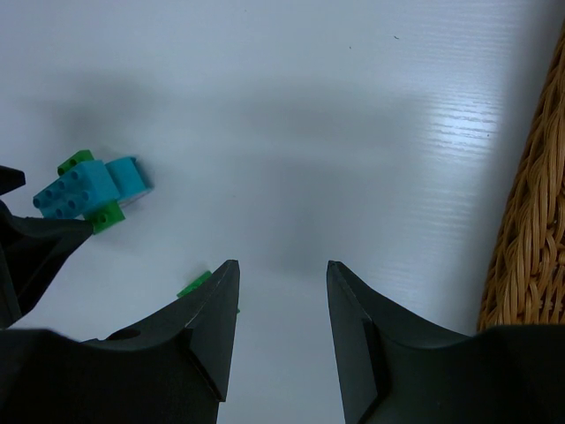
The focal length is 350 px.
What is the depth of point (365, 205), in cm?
25.9
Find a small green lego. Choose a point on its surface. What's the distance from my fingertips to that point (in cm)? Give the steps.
Where the fingertips would meet: pixel (282, 267), depth ≈ 14.9 cm
Small green lego: pixel (83, 155), depth ≈ 27.2 cm
Ahead = object depth - fingertip depth = 27.2 - 14.9 = 12.3 cm
Right of the fingertips ≈ -16.0 cm
Down from the fingertips ≈ -7.0 cm
Total distance = sqrt(ahead^2 + right^2 + down^2) = sqrt(12.3^2 + (-16.0)^2 + (-7.0)^2) = 21.4 cm
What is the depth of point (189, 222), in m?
0.310
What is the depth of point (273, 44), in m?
0.251
